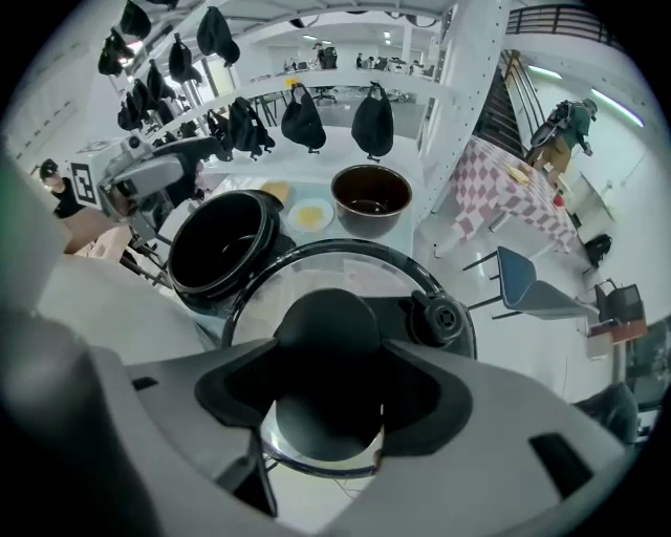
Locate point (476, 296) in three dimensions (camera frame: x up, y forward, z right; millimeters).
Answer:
(-262, 1010, 1161)

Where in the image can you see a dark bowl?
[370,214]

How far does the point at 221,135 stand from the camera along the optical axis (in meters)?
0.573

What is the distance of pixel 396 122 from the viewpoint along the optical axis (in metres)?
1.985

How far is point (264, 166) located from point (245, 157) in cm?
17.1

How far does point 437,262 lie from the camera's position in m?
1.141

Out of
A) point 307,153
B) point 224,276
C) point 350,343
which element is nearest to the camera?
point 350,343

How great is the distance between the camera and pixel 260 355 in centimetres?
7.9

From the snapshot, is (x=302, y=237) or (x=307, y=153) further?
(x=307, y=153)

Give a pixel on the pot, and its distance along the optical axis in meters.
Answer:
(221, 251), 0.360 meters

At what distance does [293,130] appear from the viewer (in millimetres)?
457

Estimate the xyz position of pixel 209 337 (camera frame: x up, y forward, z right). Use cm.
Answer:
(-20.8, 35.5, -35.3)

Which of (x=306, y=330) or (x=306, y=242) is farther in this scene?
(x=306, y=242)

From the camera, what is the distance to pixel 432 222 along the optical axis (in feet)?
4.239

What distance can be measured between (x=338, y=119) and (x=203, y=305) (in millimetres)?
3093

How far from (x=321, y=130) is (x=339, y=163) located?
205mm

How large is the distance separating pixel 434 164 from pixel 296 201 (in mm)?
962

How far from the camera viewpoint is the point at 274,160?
732 mm

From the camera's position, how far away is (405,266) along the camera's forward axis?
0.484ft
